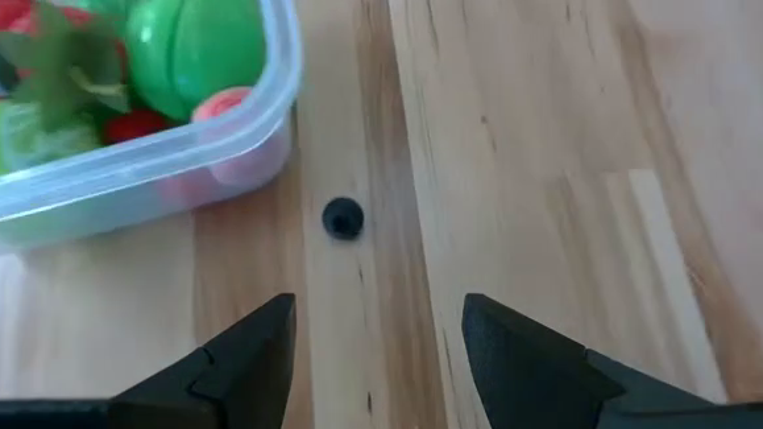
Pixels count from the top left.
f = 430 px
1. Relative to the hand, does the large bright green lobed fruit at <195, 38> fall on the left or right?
left
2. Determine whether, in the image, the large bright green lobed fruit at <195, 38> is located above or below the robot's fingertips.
above
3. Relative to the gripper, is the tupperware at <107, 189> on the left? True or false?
true
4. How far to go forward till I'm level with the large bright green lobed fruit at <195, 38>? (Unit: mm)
52 millimetres
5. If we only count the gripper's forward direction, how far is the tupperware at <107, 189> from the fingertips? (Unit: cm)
0.6 centimetres
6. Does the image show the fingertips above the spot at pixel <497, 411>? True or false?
true
